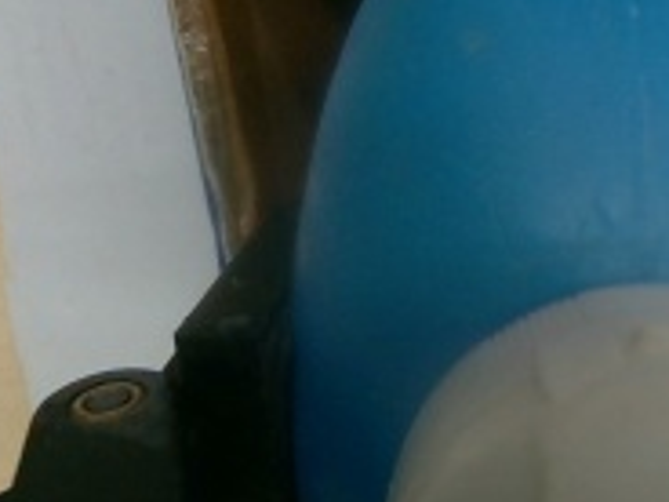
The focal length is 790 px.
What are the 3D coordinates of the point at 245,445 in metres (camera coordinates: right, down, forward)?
(-0.008, 0.019, 0.080)

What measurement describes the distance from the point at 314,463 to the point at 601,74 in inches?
1.82

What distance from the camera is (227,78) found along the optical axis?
0.400 ft

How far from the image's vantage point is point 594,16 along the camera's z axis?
0.236 ft

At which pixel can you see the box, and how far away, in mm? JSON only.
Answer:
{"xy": [241, 34], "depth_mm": 133}

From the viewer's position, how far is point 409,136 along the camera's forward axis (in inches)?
2.94

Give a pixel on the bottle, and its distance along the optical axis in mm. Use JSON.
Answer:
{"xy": [587, 125], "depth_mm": 68}

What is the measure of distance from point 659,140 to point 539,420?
0.097ft

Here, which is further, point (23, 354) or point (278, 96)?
point (23, 354)

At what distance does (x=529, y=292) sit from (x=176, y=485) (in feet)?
0.104

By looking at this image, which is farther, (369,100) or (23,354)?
(23,354)

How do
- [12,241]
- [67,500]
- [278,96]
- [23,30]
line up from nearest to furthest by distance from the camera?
1. [67,500]
2. [278,96]
3. [23,30]
4. [12,241]

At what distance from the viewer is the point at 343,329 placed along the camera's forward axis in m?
0.076

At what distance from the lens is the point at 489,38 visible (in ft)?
0.243

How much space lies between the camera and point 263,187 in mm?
113

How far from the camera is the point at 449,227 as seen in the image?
70 millimetres

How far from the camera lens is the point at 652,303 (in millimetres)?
59

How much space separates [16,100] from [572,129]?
11.04 inches

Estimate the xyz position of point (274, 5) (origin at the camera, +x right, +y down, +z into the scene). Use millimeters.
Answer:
(-12, -49, 160)
